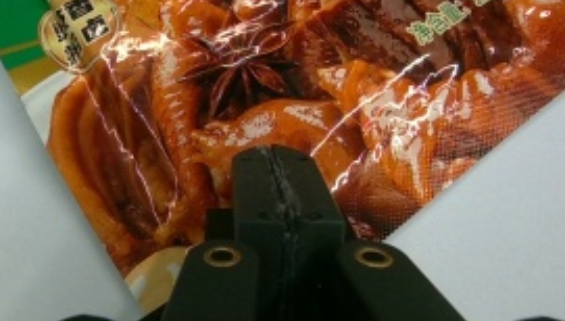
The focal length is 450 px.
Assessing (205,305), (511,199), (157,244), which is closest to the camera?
(205,305)

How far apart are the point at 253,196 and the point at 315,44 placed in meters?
0.061

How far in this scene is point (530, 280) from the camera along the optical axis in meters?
0.120

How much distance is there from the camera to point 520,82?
13.5 centimetres

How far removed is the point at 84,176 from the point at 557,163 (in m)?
0.128

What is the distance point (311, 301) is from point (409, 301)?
0.020 m

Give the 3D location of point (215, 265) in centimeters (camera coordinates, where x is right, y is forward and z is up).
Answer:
(-1.0, 6.7, -1.6)

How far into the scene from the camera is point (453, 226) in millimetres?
124

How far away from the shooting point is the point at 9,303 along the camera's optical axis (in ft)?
0.338

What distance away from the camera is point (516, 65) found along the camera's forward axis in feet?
0.449

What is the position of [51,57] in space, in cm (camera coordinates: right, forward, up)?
(-6.3, 11.7, 2.8)

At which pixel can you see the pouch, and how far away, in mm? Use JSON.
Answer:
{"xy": [330, 53], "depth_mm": 126}

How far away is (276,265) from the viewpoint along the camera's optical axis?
77 mm

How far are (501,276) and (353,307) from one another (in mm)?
70

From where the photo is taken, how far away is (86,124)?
11.2 cm

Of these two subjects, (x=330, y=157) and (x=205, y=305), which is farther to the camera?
(x=330, y=157)

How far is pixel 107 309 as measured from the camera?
105 mm

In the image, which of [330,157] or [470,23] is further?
[470,23]
